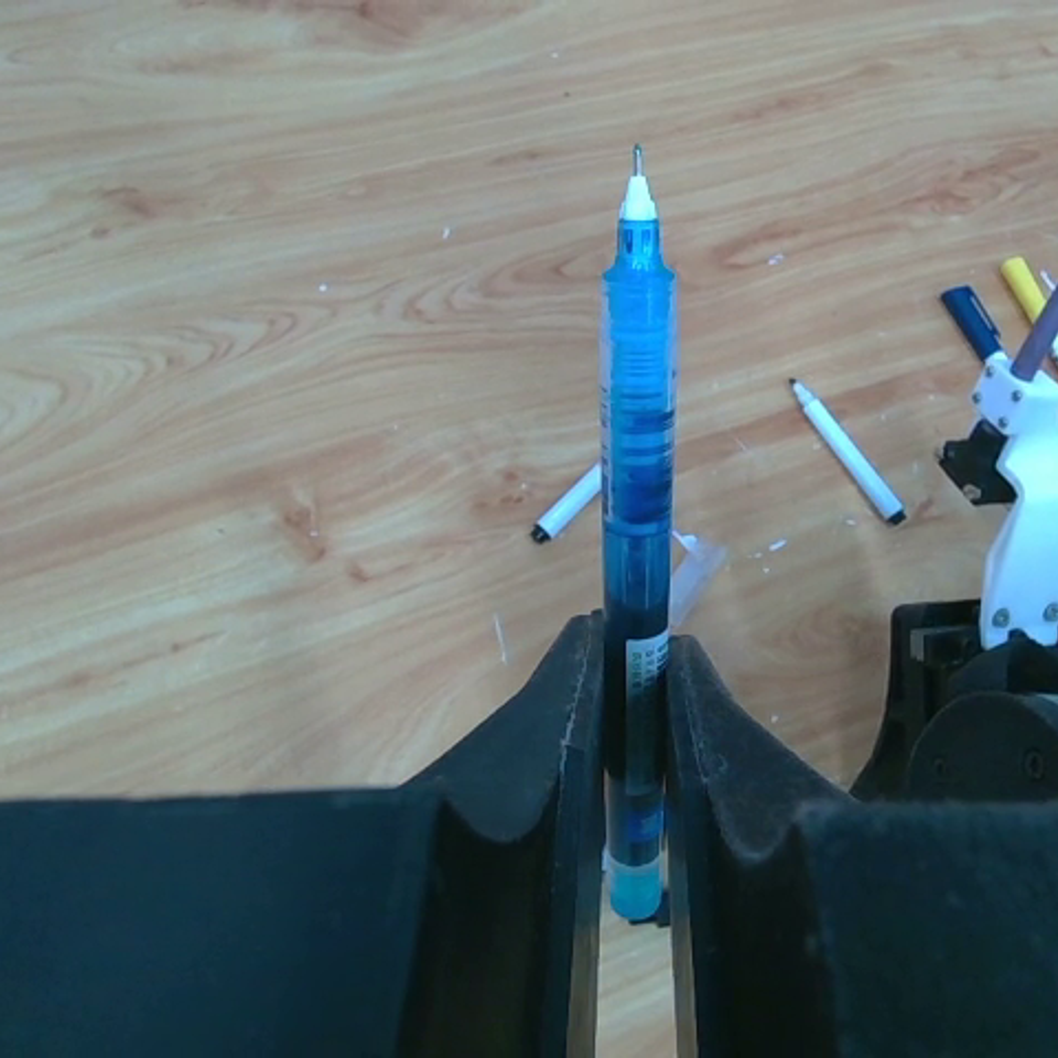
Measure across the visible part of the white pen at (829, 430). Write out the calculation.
Real size: about 8.6 cm
Opposite edges: (789, 380), (901, 522)
Apparent size = sqrt((901 - 789)^2 + (522 - 380)^2) = 181 px
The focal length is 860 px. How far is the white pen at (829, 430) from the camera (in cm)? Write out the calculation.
Distance from the camera = focal length * real size / apparent size = 860 * 8.6 / 181 = 40.9 cm
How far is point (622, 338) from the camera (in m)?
0.105
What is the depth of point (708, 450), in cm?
40.5
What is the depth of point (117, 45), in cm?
42.1
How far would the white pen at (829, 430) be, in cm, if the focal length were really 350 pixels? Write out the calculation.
Distance from the camera = focal length * real size / apparent size = 350 * 8.6 / 181 = 16.6 cm
